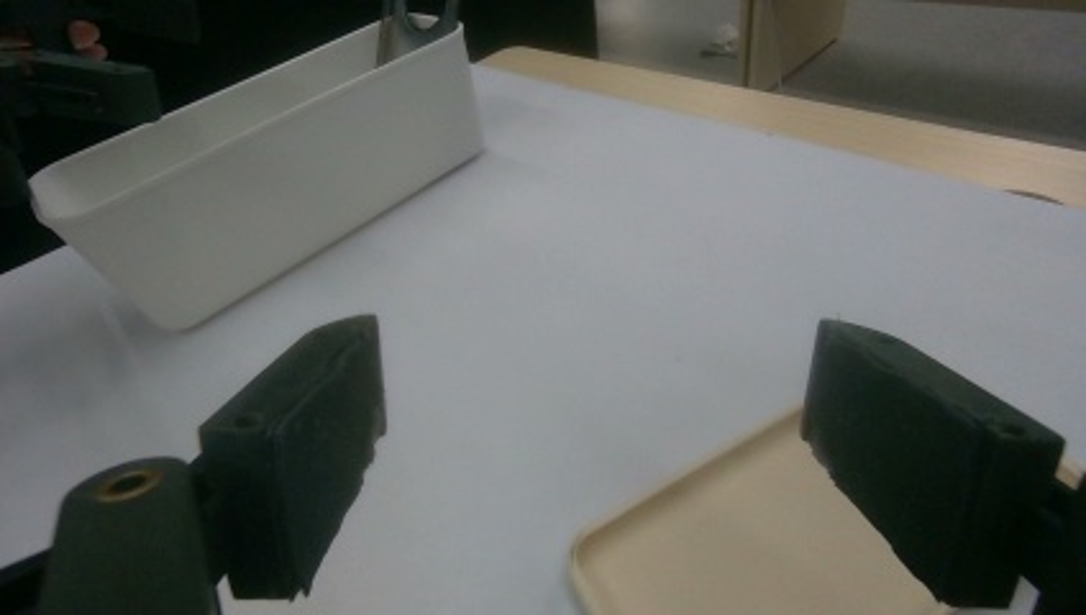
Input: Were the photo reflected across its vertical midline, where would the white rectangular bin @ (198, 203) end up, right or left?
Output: right
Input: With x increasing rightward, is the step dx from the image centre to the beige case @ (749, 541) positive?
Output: yes
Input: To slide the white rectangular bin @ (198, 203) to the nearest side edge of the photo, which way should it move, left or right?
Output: left
